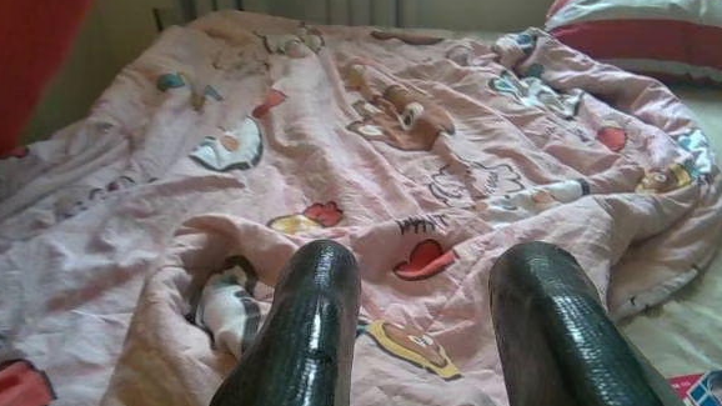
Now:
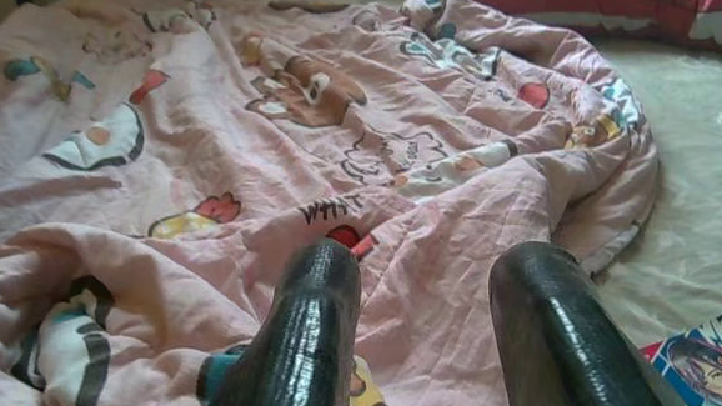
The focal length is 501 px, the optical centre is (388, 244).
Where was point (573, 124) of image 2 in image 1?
[646, 169]
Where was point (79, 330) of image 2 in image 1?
[235, 294]
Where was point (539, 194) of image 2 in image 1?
[603, 231]
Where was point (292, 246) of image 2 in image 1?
[388, 252]
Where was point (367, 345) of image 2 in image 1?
[446, 338]
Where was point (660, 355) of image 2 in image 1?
[700, 384]
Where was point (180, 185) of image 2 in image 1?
[291, 191]
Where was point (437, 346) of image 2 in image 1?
hidden
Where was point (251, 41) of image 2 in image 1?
[355, 68]
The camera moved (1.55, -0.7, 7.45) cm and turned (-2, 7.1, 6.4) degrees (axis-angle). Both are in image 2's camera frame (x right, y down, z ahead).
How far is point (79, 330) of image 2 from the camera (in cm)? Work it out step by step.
Same point in image 1: (235, 294)
Lens distortion: small
Corrected for the turn = (235, 294) rotated by (2, -7.1, -6.4) degrees = (171, 299)
Disparity in x = 171 - 79 = 92 px
Pixels from centre = 171 - 388 = -217 px
Depth = (focal length × move right - pixels from centre × move ahead) / disparity = (501 × 1.55 - (-217) × 7.45) / 92 = (776.55 - (-1616.65)) / 92 = 2393.2 / 92 = 26.0 cm
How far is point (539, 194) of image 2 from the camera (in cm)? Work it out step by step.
Same point in image 1: (603, 231)
Lens distortion: small
Corrected for the turn = (603, 231) rotated by (2, -7.1, -6.4) degrees = (530, 195)
Disparity in x = 530 - 539 = -9 px, too small to triangulate
Depth ≈ 38.3 cm
